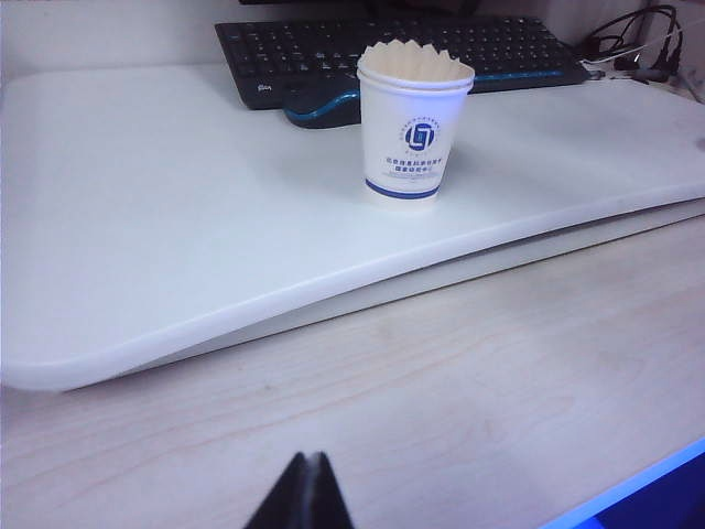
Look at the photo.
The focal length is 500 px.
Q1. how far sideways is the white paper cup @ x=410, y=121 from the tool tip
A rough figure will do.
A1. right: 0.04m

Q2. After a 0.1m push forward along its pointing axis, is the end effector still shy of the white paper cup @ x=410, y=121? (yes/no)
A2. yes

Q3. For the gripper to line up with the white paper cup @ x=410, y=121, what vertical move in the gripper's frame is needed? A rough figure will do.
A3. up: 0.01m

